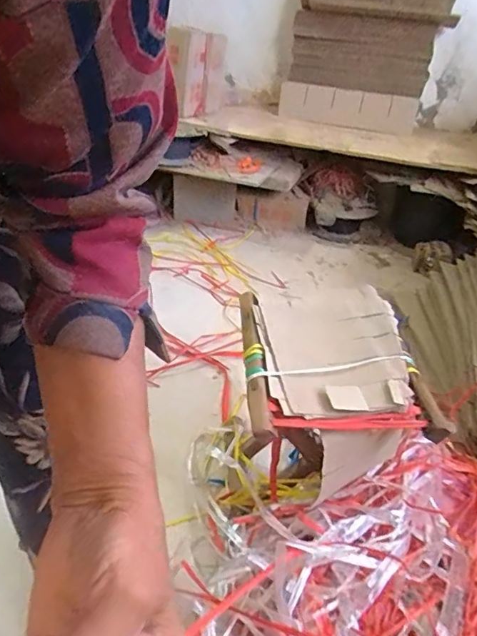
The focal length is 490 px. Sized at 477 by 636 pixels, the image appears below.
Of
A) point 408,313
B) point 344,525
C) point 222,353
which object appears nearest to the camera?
point 344,525

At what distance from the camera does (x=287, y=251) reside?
5.244ft

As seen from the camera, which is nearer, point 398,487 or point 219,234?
point 398,487

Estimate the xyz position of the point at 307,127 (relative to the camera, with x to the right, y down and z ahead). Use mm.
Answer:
(252, -697, 1778)

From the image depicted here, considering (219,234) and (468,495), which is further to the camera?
(219,234)

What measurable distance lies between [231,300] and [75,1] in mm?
1136

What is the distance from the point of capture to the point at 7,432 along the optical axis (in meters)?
0.50

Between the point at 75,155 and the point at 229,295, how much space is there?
1.08 m

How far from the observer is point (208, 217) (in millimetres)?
1717

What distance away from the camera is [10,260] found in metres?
0.41

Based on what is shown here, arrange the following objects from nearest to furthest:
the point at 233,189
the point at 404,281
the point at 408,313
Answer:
1. the point at 408,313
2. the point at 404,281
3. the point at 233,189

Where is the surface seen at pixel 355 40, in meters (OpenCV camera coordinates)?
(0.390, -0.923, 1.613)

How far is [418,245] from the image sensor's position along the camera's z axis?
1431 mm

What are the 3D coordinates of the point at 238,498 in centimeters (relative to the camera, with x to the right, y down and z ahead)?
(-0.1, 29.5, 79.7)

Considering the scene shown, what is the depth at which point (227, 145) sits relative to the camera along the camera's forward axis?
150.0 centimetres

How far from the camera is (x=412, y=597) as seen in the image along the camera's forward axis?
25.05 inches

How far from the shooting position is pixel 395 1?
144.4 cm

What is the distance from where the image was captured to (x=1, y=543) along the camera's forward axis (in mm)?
730

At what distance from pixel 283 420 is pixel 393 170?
1.07m

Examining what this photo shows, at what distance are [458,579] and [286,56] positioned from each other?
1673 millimetres

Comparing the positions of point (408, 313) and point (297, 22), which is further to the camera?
point (297, 22)

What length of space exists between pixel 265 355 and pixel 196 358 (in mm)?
476

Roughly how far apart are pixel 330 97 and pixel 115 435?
1671mm
